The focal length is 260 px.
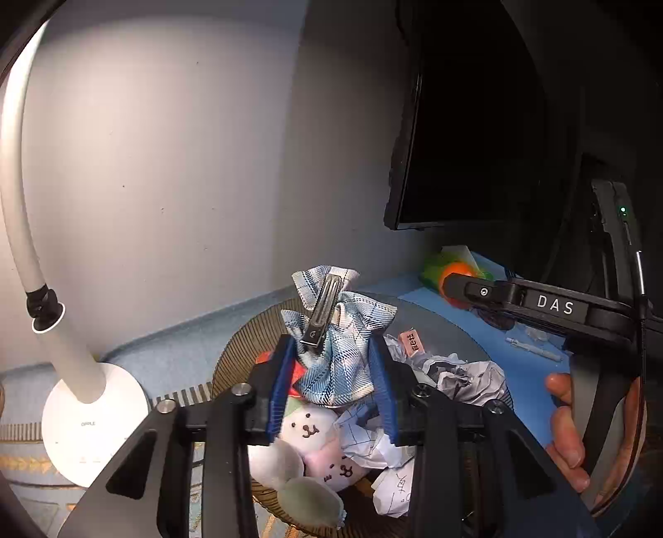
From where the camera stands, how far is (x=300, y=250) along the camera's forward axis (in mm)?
342

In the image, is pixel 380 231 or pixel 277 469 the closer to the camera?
pixel 277 469

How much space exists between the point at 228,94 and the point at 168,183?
0.107 meters

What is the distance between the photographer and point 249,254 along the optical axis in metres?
0.299

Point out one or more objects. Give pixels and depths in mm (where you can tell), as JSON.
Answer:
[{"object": "round woven basket", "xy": [232, 356], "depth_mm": 201}, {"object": "orange", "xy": [456, 268]}, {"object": "metal hair clip", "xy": [321, 315], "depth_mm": 129}, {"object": "white desk lamp", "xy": [91, 414]}, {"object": "blue plaid fabric bow", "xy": [344, 364], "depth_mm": 114}]

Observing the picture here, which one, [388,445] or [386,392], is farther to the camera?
[388,445]

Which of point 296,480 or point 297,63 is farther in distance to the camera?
point 297,63

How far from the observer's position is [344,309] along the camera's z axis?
129 mm

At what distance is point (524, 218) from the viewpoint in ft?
1.773

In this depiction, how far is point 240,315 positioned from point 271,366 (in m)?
0.247

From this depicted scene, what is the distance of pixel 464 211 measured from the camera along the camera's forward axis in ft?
1.135

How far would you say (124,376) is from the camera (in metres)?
0.195

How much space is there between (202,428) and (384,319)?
3.95 inches

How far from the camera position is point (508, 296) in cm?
10.9

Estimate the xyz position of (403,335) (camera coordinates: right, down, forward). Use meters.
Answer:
(0.081, 0.063, 0.261)

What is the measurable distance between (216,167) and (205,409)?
23.2 centimetres

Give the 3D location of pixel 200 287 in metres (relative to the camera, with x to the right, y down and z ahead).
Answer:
(-0.152, 0.014, 0.277)

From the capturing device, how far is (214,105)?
190mm
